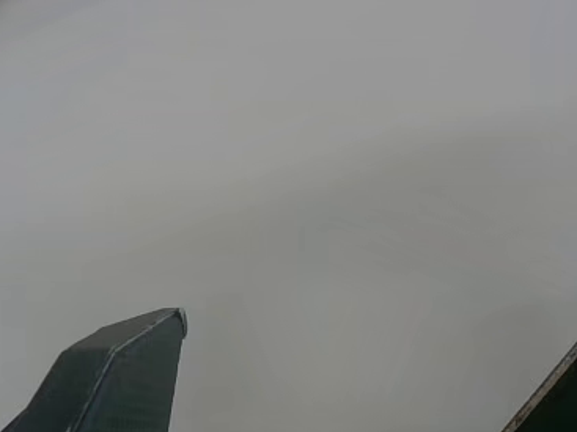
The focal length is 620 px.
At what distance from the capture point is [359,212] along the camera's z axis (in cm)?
14.4

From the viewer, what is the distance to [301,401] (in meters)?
0.122

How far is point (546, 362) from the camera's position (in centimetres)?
11.6

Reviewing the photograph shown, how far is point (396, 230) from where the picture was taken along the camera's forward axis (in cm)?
14.0

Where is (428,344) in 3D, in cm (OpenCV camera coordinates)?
(2.8, 2.6, 12.4)

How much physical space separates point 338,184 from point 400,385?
0.052 m

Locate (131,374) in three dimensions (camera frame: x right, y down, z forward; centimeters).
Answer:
(-1.9, 2.0, 7.5)

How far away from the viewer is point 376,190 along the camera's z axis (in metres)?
0.146

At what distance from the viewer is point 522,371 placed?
0.117 metres

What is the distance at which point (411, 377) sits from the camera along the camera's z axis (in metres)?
0.121

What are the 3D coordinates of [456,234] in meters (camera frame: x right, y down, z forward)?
(0.036, 0.004, 0.133)

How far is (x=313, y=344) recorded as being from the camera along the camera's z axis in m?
0.128

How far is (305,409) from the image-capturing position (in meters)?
0.121
